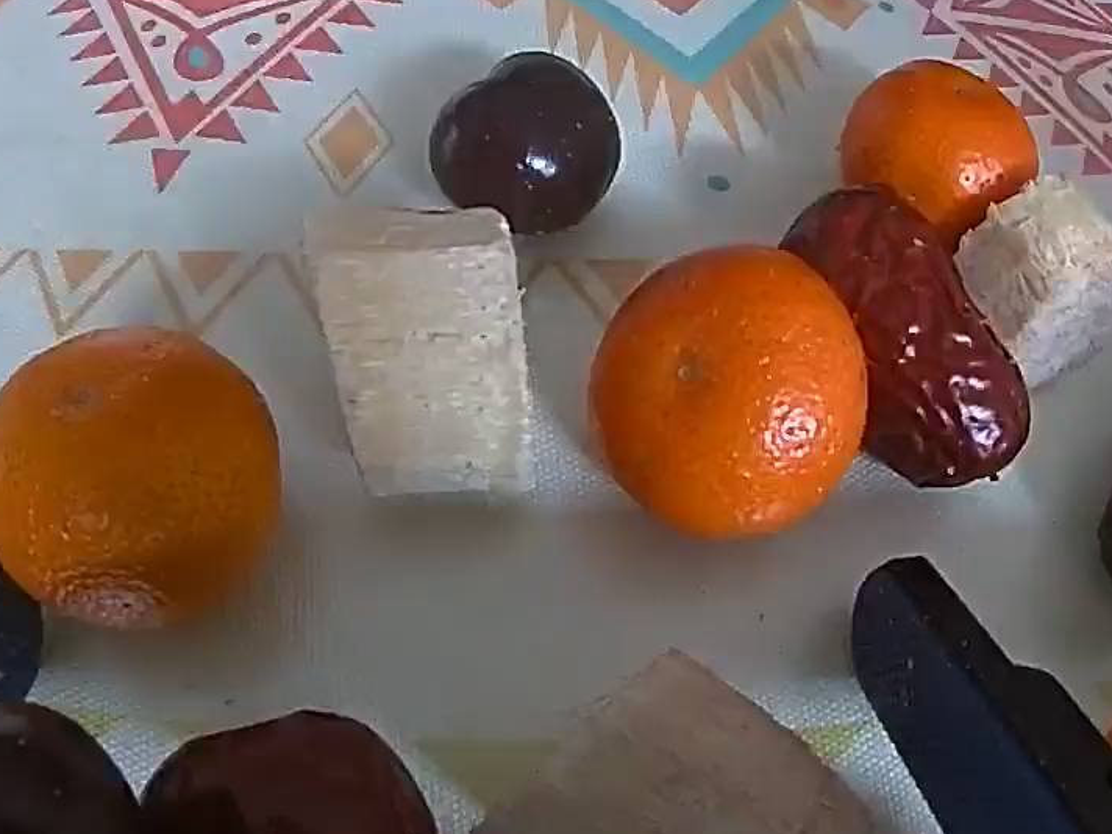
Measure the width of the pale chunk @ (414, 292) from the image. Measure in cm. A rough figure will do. 2
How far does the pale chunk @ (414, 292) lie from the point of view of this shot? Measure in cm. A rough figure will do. 10
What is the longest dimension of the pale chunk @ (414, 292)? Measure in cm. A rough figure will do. 3
